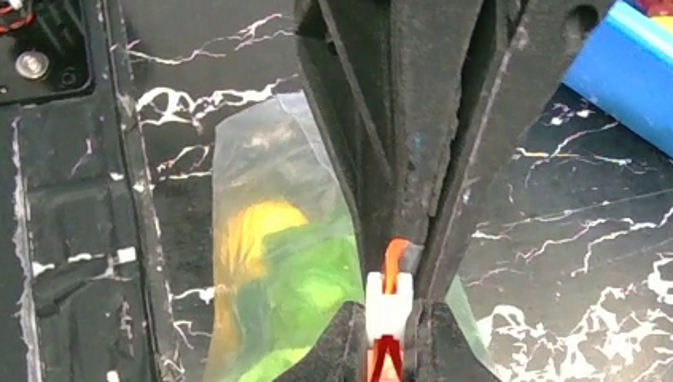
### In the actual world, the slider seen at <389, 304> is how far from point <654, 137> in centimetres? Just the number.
38.6

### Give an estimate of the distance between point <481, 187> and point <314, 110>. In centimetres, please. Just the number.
5.3

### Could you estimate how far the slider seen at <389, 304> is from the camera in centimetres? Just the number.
14.4

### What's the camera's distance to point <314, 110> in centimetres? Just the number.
18.1

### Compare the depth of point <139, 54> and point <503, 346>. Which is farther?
point <139, 54>

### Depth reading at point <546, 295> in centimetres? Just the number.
44.1

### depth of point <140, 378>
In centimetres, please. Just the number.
42.5

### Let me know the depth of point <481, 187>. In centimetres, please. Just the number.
14.7

